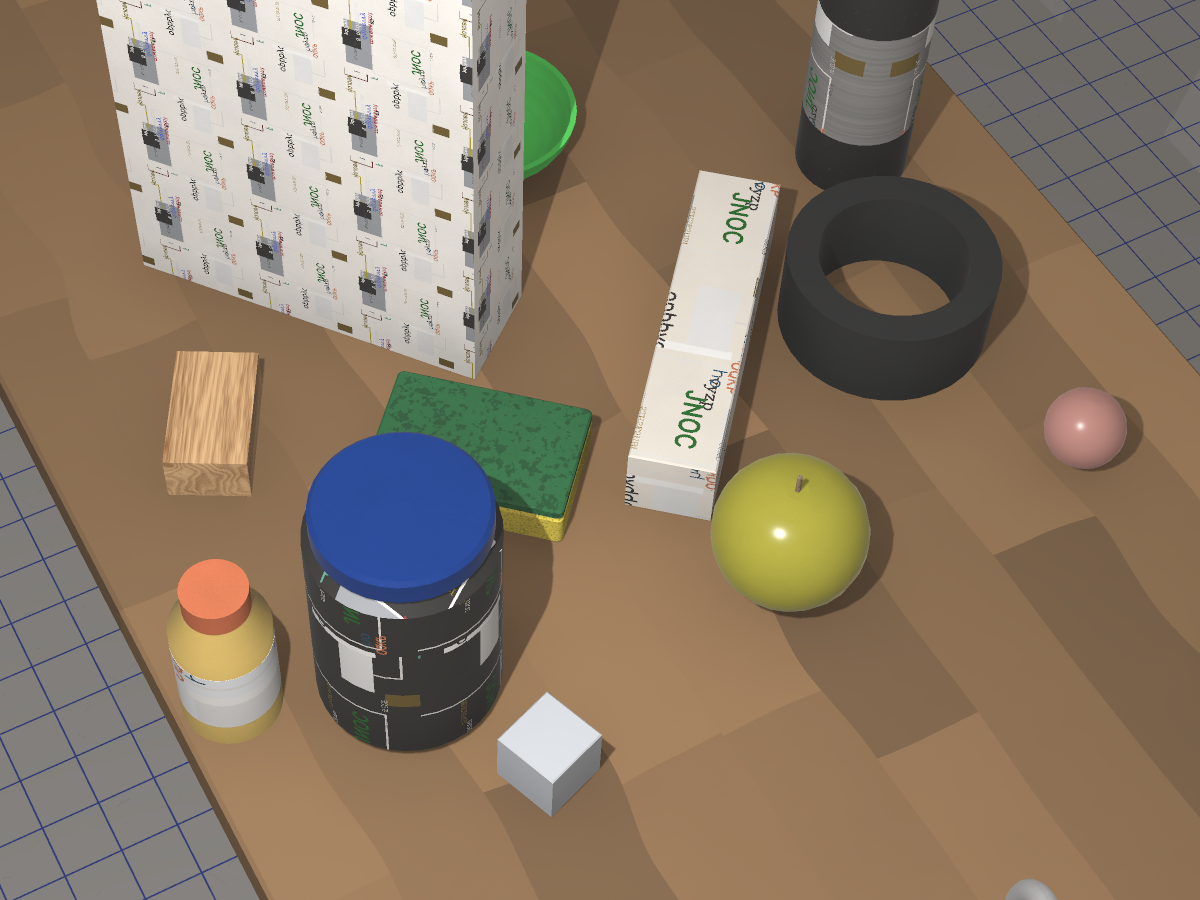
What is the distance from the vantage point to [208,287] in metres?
1.229

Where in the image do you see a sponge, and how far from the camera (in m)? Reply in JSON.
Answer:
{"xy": [504, 442], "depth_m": 1.146}

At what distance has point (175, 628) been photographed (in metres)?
1.026

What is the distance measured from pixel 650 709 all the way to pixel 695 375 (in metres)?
0.167

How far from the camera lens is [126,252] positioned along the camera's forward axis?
1240 millimetres

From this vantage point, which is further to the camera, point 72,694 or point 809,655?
point 72,694

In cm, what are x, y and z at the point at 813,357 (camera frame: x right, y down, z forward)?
(10.7, -4.6, 120.1)

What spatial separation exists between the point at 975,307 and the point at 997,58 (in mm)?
1387

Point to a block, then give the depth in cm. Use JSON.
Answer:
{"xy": [213, 424], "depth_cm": 114.6}

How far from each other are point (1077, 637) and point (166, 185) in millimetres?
488

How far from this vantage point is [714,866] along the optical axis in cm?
105.0

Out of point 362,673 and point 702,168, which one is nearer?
point 362,673

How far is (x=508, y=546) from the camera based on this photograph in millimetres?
1143

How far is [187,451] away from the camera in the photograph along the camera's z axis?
1.136 metres

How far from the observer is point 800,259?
46.91 inches

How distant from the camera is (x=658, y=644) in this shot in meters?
1.115

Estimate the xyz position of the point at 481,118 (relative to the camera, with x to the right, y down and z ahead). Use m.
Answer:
(-0.052, -0.146, 1.060)

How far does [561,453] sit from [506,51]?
19.7cm

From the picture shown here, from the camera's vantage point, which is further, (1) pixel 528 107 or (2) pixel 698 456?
(1) pixel 528 107
